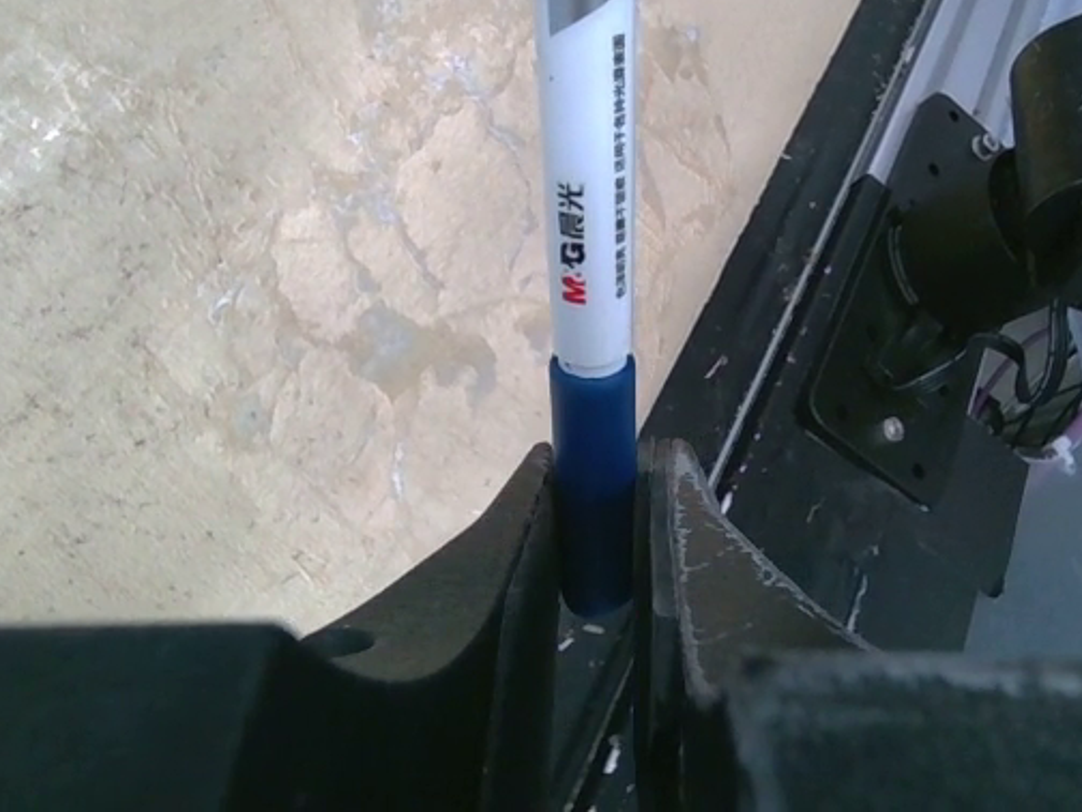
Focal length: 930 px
**Find the true width of the blue marker cap. Report lengths in m. Use a full sentence.**
Width-wise, the blue marker cap comes in at 0.011 meters.

**What is the distance between the camera and the blue marker cap? Report lengths in m. Use a full sentence.**
Seen from the camera, the blue marker cap lies at a depth of 0.115 meters.

